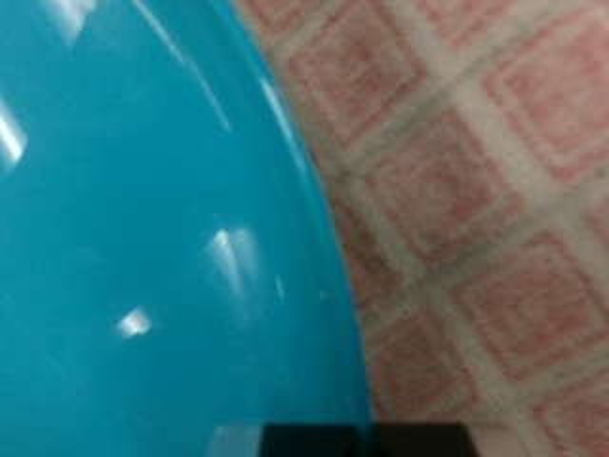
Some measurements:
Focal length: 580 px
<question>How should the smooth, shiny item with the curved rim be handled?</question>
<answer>It should be gripped gently but securely by its rim, as its glossy surface may be slippery.</answer>
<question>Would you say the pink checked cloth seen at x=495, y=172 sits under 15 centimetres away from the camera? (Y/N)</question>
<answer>Y</answer>
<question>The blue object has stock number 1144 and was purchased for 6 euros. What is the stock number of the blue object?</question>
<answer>1144</answer>
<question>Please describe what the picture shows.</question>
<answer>The picture shows a close view of part of a glossy blue object with a curved edge, resting on a cloth with a pattern of reddish-pink squares on a pale background, with dark shapes at the bottom edge.</answer>
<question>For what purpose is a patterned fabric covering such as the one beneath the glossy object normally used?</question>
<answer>It is normally used to cover and protect a surface.</answer>
